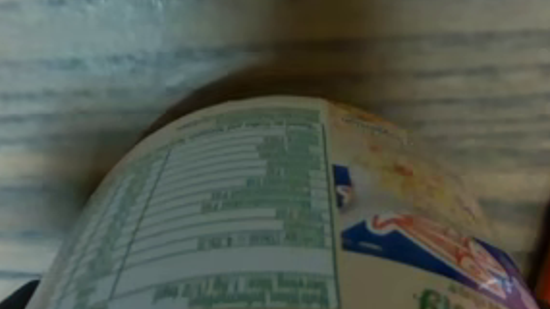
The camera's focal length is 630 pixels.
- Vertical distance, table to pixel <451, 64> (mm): 0
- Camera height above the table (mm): 102
